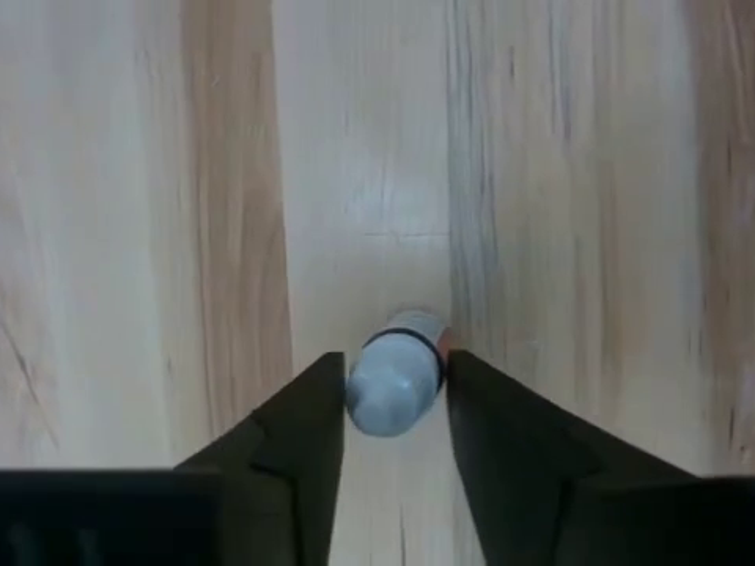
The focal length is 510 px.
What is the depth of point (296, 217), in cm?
14.0
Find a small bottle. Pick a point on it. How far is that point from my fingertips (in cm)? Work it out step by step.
Where the fingertips would meet: pixel (400, 377), depth ≈ 11.0 cm
Small bottle: pixel (397, 378), depth ≈ 9.3 cm
Ahead = object depth − fingertip depth = 9.3 − 11.0 = -1.7 cm
Right of the fingertips ≈ -0.2 cm
Down from the fingertips ≈ -0.3 cm
Total distance = √(ahead² + right² + down²) = √((-1.7)² + (-0.2)² + (-0.3)²) = 1.7 cm
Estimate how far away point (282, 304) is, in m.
0.145
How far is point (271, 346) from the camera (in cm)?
14.8
